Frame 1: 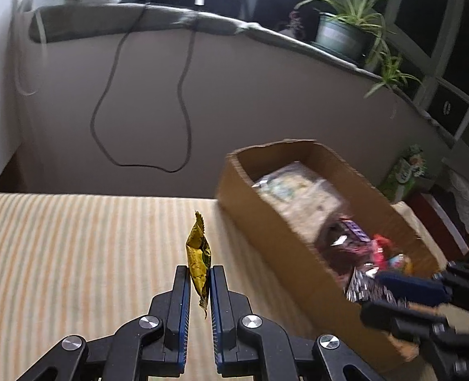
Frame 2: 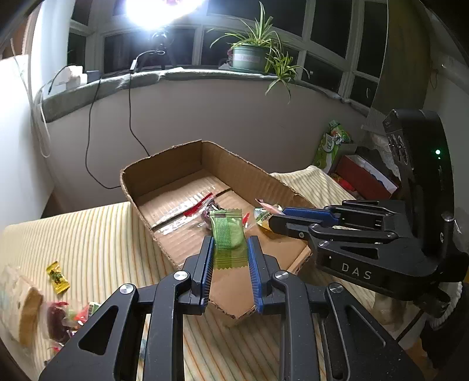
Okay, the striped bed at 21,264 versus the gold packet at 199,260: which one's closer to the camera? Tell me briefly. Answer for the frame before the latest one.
Should be the gold packet.
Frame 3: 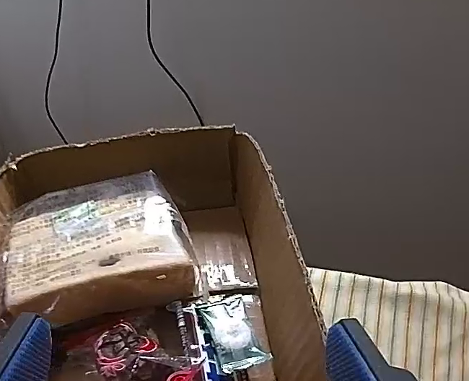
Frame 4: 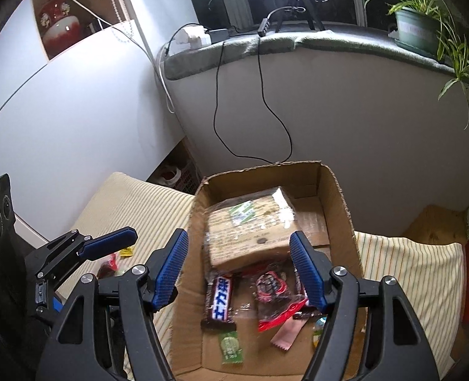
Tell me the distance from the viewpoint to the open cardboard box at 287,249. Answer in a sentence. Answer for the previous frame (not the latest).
The depth is 21.6 centimeters.
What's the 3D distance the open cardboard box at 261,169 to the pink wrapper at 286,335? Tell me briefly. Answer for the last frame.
About 20.4 centimeters apart.
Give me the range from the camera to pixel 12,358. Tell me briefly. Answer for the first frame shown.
9.2 centimeters from the camera.
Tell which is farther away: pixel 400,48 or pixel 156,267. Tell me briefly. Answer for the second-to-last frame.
Farther: pixel 400,48
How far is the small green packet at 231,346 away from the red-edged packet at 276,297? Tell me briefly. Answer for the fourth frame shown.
Just about 8.1 centimeters.
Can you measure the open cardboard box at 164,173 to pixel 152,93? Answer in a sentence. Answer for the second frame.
The distance is about 30.3 centimeters.
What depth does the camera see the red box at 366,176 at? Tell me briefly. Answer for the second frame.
63.1 centimeters, roughly.
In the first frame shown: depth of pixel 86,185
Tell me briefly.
Looks like 55.5 centimeters.
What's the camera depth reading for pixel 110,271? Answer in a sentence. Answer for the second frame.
I'd estimate 17.6 centimeters.
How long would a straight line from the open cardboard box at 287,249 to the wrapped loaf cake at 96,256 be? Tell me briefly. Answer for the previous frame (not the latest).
Estimated: 9.9 centimeters.
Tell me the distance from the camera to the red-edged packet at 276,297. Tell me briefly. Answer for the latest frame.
Somewhere near 15.8 centimeters.
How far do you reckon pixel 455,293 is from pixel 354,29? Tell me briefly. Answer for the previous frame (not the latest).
roughly 32.3 centimeters
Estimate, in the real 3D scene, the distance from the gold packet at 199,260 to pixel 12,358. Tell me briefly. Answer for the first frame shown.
About 16.0 centimeters, straight-line.
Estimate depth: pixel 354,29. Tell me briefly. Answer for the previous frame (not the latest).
Depth: 46.5 centimeters.
